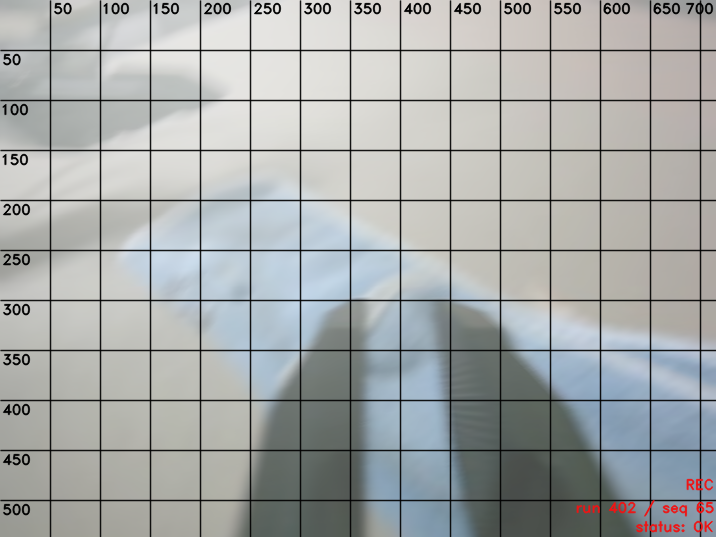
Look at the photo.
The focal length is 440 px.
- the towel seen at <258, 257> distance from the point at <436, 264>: 3.8 inches
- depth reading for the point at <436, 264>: 8.8 inches
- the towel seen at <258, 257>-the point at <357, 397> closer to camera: the point at <357, 397>
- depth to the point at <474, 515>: 2.8 inches
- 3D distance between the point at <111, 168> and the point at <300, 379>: 13.4 inches
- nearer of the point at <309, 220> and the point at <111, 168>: the point at <309, 220>
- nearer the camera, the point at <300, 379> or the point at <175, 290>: the point at <300, 379>
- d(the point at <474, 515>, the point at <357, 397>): 1.1 inches
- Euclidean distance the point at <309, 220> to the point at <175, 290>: 3.3 inches
